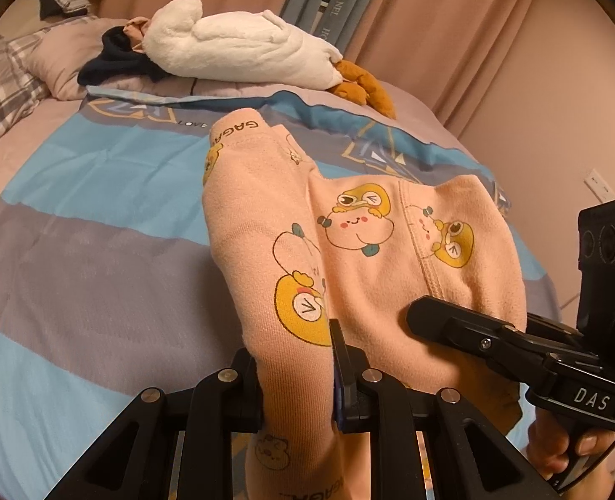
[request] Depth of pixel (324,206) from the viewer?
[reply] Approximately 5.5 in
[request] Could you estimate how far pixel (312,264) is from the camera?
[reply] Approximately 3.9 in
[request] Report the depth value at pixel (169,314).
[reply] Approximately 7.7 in
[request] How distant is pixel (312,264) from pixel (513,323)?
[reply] Approximately 3.9 in
